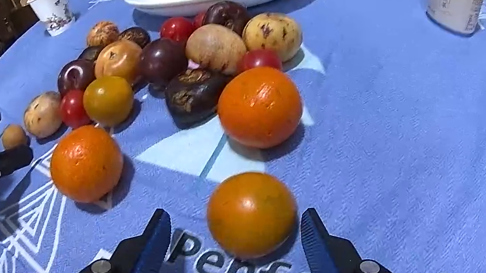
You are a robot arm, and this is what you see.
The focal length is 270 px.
Suppose the paper cup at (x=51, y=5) gets nudged to the left in the picture; would it end up more centred?
A: no
B: yes
A
Tapping the small orange at (x=251, y=207) on its left side as the camera sees it: will that move the small orange at (x=251, y=207) away from the paper cup?
A: yes
B: no
A
If the items were numbered upward starting from the bottom of the picture, which of the small orange at (x=251, y=207) or the paper cup gets the larger number?
A: the paper cup
B: the small orange
A
